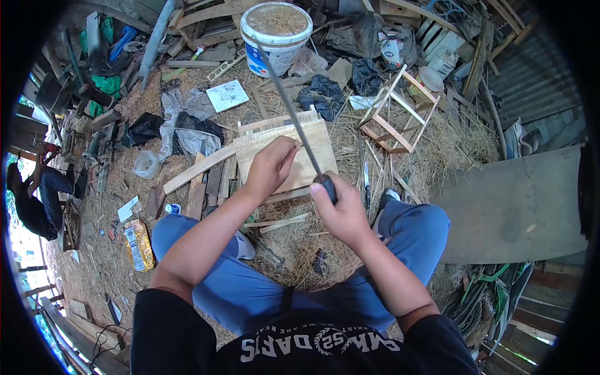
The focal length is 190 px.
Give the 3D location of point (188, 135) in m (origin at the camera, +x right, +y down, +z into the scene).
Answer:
(-0.539, -0.262, 0.782)

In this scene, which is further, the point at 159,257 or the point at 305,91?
the point at 305,91

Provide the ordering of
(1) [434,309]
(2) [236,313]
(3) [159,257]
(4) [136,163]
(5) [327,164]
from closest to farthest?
1. (1) [434,309]
2. (3) [159,257]
3. (2) [236,313]
4. (5) [327,164]
5. (4) [136,163]

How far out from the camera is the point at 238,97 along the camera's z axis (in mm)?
843

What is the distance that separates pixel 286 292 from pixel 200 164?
2.143ft

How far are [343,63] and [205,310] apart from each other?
1192mm

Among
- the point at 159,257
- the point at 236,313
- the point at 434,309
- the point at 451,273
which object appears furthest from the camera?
the point at 451,273

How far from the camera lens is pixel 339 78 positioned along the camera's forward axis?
0.863 meters

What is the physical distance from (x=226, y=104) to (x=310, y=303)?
0.887 m

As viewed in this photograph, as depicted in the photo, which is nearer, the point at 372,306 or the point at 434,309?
the point at 434,309

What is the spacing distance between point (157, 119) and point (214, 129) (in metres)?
0.364

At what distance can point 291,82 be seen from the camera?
0.850 m

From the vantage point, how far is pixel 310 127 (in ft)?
1.862

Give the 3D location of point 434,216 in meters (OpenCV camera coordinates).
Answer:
(0.304, 0.059, 0.356)

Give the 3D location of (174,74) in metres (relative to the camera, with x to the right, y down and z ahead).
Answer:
(-0.749, -0.685, 0.791)

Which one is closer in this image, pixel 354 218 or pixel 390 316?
pixel 354 218

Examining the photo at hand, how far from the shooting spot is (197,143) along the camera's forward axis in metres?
0.798

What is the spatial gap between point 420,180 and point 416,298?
2.544 ft

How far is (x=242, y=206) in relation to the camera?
0.356 meters

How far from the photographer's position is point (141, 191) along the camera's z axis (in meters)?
0.765

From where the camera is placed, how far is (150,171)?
69.9 centimetres

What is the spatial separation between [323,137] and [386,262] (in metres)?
0.401

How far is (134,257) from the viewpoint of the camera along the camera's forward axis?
0.716 metres
